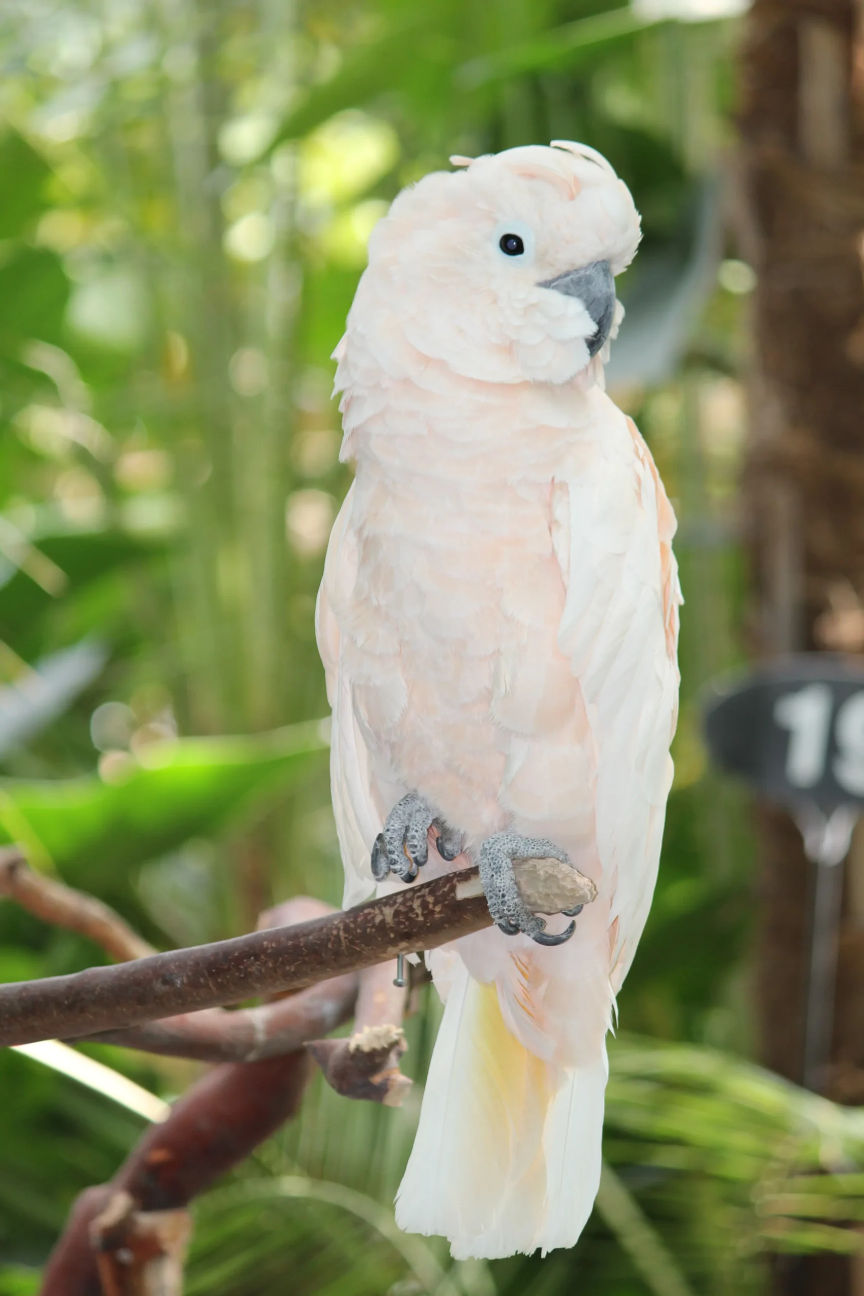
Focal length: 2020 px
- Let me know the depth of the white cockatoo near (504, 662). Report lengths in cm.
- About 83.8 cm
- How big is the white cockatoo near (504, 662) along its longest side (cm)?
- About 45.0 cm
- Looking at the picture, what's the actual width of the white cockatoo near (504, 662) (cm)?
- About 14.5 cm
